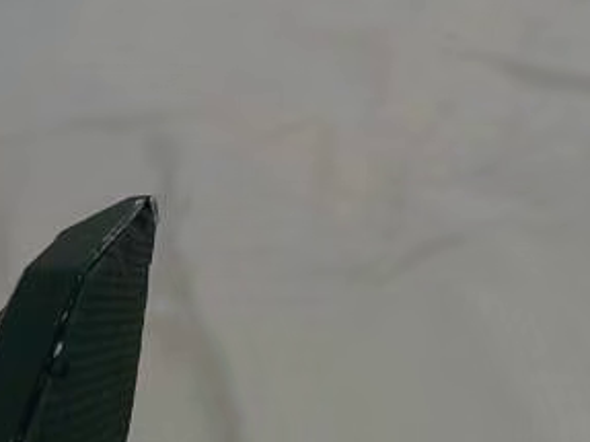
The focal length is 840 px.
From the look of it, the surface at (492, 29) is 45.6cm from the camera.
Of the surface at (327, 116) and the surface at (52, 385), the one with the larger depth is the surface at (327, 116).
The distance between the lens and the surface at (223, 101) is 45.4cm.
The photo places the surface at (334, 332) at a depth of 31.4cm.
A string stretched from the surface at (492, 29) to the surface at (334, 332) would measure 22.7cm.
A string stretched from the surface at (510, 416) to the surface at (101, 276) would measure 20.8cm.
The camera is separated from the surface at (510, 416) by 27.2cm.
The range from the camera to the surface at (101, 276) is 9.2cm.
